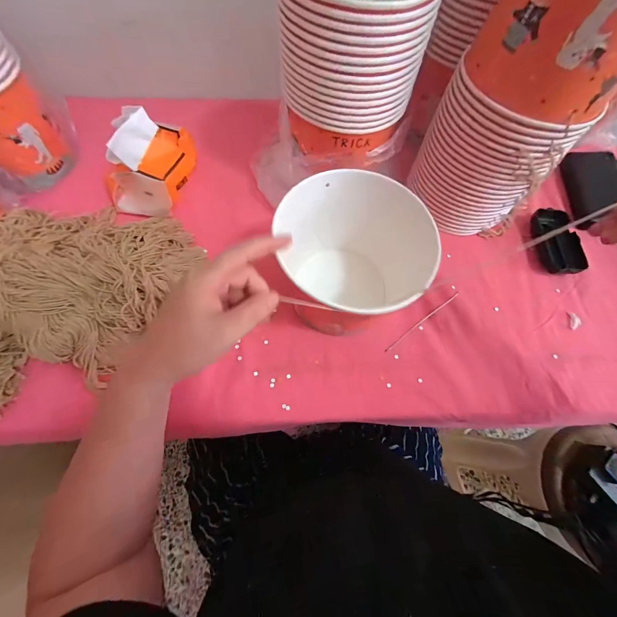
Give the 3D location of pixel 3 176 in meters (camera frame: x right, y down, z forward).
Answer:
(-0.435, -0.188, 0.406)

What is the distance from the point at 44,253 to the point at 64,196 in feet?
0.654

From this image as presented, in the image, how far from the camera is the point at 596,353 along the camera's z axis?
1.231 ft

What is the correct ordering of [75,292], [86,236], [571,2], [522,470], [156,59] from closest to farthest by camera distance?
[571,2] → [75,292] → [86,236] → [156,59] → [522,470]

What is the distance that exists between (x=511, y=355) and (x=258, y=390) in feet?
1.092

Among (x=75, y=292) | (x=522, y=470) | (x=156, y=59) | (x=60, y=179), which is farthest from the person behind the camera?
(x=522, y=470)

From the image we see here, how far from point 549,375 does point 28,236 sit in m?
0.677

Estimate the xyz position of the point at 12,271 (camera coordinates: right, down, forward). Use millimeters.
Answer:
(-310, -39, 299)

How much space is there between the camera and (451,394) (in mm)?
359

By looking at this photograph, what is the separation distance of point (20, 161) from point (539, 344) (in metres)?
0.786

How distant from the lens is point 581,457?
0.541 metres

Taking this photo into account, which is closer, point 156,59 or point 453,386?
point 453,386

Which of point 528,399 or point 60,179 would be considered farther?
point 60,179

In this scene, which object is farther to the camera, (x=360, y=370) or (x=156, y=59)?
(x=156, y=59)

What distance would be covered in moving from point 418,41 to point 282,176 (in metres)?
0.213

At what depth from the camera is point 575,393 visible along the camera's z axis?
356mm

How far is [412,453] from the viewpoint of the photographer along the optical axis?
49.8 cm

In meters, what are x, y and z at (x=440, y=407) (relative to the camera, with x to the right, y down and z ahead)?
(0.162, 0.122, 0.352)

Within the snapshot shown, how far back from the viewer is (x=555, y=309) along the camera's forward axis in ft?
1.328

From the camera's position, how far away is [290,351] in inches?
14.61

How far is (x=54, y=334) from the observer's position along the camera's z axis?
0.320 m

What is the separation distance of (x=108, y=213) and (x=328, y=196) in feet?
1.149

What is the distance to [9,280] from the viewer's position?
11.67 inches
